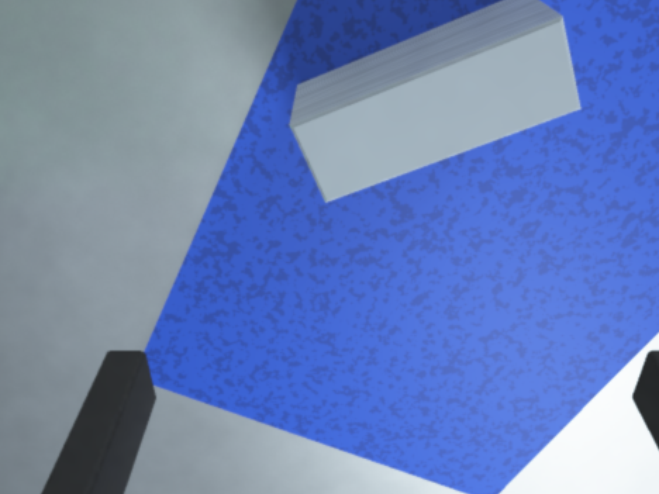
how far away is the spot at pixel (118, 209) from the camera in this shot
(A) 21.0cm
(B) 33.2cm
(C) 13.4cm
(B) 33.2cm
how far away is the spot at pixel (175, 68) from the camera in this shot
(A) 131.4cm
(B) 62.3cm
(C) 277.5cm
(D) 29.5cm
(D) 29.5cm
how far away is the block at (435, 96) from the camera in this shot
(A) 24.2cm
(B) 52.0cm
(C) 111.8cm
(A) 24.2cm
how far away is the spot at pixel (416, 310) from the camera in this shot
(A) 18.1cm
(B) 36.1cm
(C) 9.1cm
(B) 36.1cm
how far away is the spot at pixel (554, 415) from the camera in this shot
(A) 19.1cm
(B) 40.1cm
(B) 40.1cm
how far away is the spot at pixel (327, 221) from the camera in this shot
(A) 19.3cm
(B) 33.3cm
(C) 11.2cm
(B) 33.3cm
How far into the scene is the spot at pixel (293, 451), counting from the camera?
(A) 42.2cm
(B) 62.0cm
(A) 42.2cm
